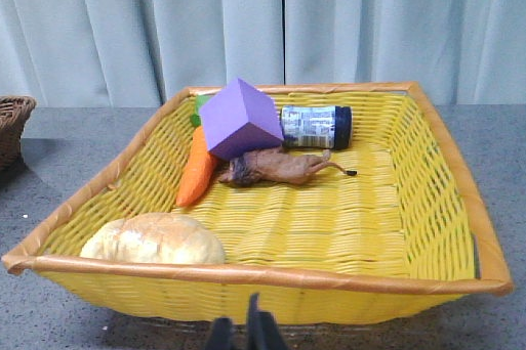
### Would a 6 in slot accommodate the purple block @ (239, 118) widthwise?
yes

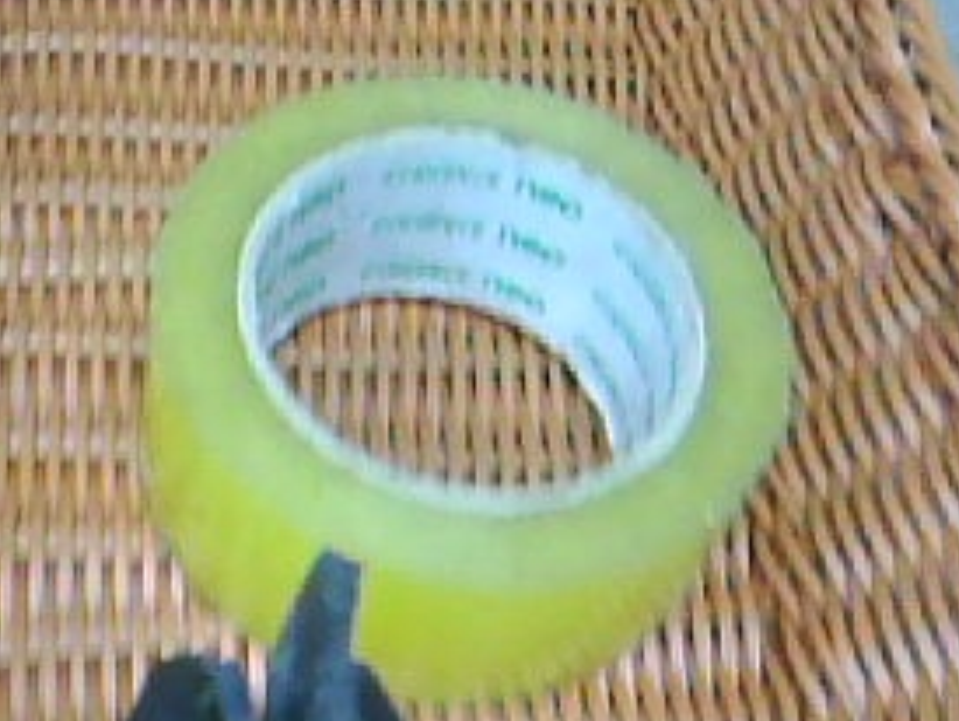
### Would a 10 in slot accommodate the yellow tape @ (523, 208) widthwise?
yes

